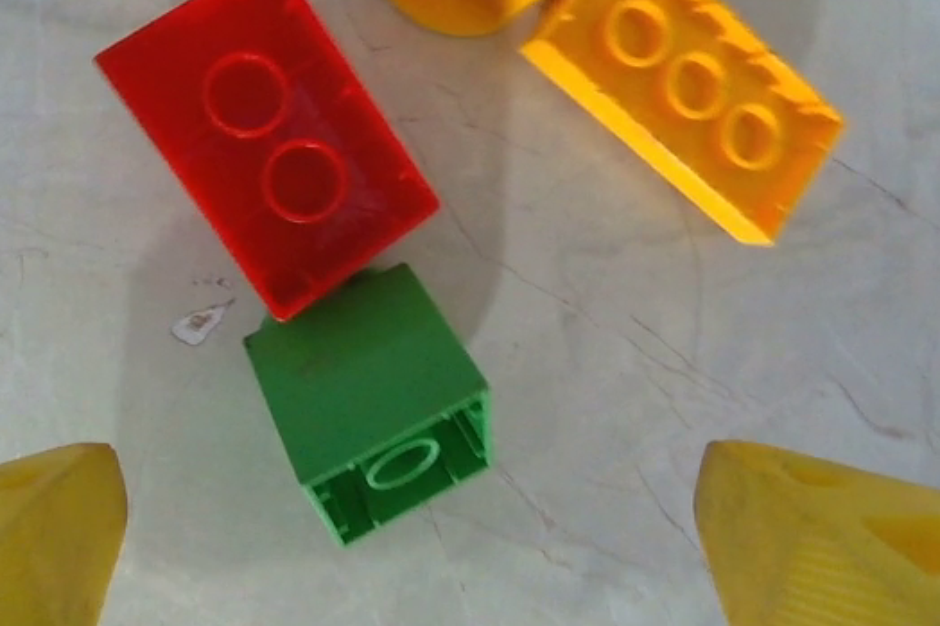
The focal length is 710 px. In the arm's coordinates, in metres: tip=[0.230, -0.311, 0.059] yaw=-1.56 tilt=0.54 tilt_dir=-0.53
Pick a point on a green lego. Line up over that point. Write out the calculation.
Green lego: at (370, 420)
Going straight down, the gripper lands at: (386, 456)
Error right in the image ≈ -0.002 m
Error up in the image ≈ 0.005 m
Image right, in the arm's axes = (cos(yaw), sin(yaw)) = (cos(-1.56), sin(-1.56)) = (0.011, -1.000)
Image up, in the arm's axes = (-sin(yaw), cos(yaw)) = (1.000, 0.011)
Move = error right × image right + error up × image up = -0.002 × (0.011, -1.000) + 0.005 × (1.000, 0.011) = (0.005, 0.002) m
Target = tip + move = (0.230, -0.311) + (0.005, 0.002) = (0.235, -0.309) m
Distance to move = √(0.005² + 0.002²) = 0.005 m
Already lined up (within 0.02 m)? 0.005 < 0.02, so yes
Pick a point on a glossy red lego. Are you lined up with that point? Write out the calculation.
Glossy red lego: at (266, 182)
Going straight down, the gripper lands at: (386, 456)
Error right in the image ≈ -0.016 m
Error up in the image ≈ 0.040 m
Image right, in the arm's axes = (cos(yaw), sin(yaw)) = (cos(-1.56), sin(-1.56)) = (0.011, -1.000)
Image up, in the arm's axes = (-sin(yaw), cos(yaw)) = (1.000, 0.011)
Move = error right × image right + error up × image up = -0.016 × (0.011, -1.000) + 0.040 × (1.000, 0.011) = (0.040, 0.016) m
Target = tip + move = (0.230, -0.311) + (0.040, 0.016) = (0.270, -0.295) m
Distance to move = √(0.040² + 0.016²) = 0.043 m
Lined up (within 0.02 m)? 0.043 ≥ 0.02, so no
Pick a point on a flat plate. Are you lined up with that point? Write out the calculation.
Flat plate: at (682, 115)
Going straight down, the gripper lands at: (386, 456)
Error right in the image ≈ 0.065 m
Error up in the image ≈ 0.054 m
Image right, in the arm's axes = (cos(yaw), sin(yaw)) = (cos(-1.56), sin(-1.56)) = (0.011, -1.000)
Image up, in the arm's axes = (-sin(yaw), cos(yaw)) = (1.000, 0.011)
Move = error right × image right + error up × image up = 0.065 × (0.011, -1.000) + 0.054 × (1.000, 0.011) = (0.055, -0.064) m
Target = tip + move = (0.230, -0.311) + (0.055, -0.064) = (0.285, -0.375) m
Distance to move = √(0.055² + (-0.064)²) = 0.084 m
Lined up (within 0.02 m)? 0.084 ≥ 0.02, so no
